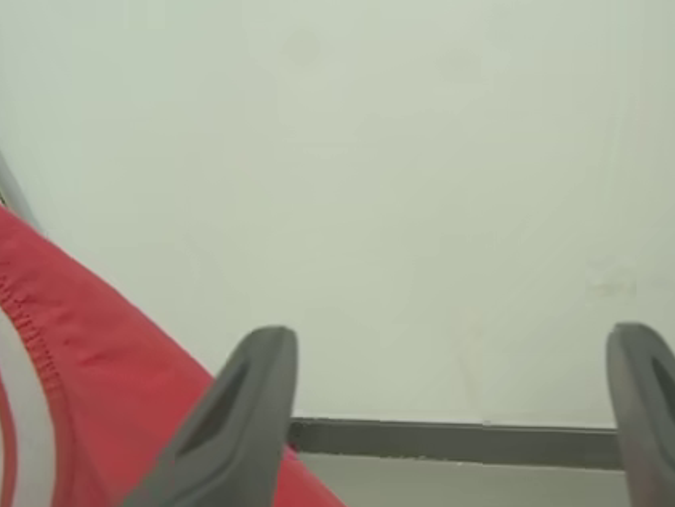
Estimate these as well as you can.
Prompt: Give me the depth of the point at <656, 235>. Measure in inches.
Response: about 23.7 inches

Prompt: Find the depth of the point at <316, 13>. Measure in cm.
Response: about 65.9 centimetres

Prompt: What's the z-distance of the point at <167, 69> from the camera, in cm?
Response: about 75.8 centimetres

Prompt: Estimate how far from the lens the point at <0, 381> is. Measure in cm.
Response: about 20.9 centimetres

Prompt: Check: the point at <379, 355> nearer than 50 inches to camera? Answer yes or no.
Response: yes

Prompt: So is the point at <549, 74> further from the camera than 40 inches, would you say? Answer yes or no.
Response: no

